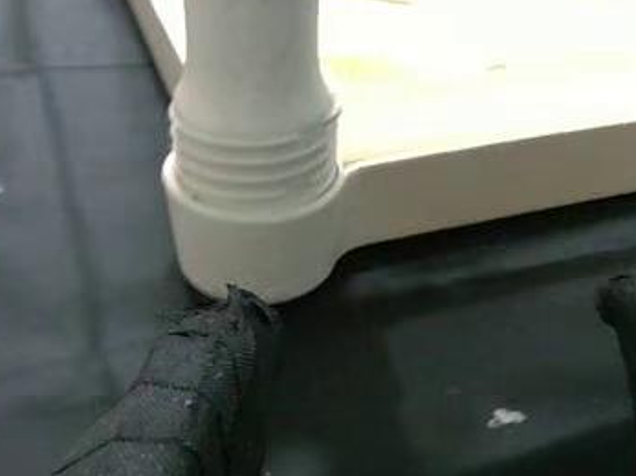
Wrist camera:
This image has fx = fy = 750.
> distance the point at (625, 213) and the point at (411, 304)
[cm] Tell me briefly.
Best guess: 10.6 cm.
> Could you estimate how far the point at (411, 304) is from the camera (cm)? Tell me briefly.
Its depth is about 24.1 cm.
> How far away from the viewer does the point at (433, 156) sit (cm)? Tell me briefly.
23.6 cm or so.
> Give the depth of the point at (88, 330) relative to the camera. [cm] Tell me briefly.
About 23.1 cm from the camera.
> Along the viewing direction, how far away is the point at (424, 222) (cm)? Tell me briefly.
The camera is 25.6 cm from the point at (424, 222).
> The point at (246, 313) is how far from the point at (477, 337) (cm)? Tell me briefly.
Roughly 15.2 cm.
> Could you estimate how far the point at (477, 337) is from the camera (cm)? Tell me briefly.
About 23.1 cm.
